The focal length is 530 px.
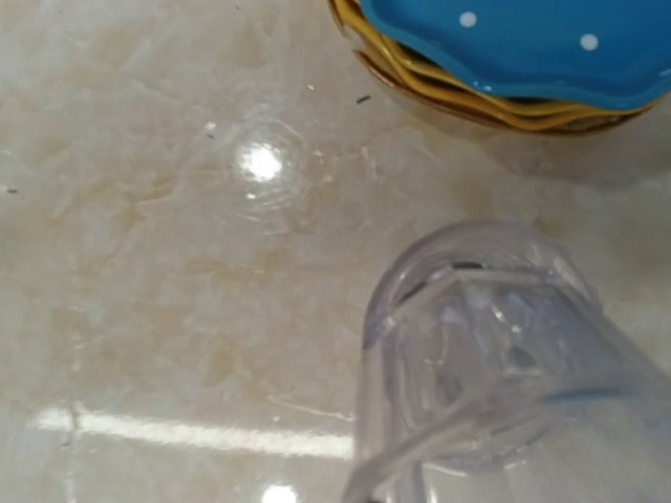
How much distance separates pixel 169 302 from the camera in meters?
0.28

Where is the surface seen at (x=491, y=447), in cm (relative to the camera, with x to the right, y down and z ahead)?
(7.9, 9.7, 24.9)

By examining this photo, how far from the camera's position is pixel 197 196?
28.0cm

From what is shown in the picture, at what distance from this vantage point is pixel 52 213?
29.1 cm

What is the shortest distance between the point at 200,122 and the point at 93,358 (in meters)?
0.15

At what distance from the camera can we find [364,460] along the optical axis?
0.871 feet

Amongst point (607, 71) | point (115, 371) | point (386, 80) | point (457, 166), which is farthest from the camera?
point (115, 371)

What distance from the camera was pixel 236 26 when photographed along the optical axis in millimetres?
280

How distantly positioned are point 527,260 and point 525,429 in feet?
0.27

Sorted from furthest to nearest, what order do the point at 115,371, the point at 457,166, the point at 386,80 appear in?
the point at 115,371
the point at 457,166
the point at 386,80

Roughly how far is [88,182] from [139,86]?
0.204 ft

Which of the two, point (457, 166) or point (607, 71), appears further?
point (457, 166)

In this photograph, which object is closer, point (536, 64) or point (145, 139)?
point (536, 64)

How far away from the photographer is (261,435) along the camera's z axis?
10.77 inches

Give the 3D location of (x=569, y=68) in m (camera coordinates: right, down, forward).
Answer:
(0.091, -0.070, 0.187)

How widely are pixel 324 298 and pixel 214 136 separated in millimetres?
104

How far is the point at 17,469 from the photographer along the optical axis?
292 mm

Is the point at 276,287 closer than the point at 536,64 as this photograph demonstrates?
No

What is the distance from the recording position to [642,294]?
25.1cm

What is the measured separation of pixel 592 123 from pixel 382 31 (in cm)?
10.6

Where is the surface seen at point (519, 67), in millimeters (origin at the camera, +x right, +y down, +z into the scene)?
(72, -71, 192)

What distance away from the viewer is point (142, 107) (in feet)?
0.94

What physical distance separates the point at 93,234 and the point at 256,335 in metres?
0.11
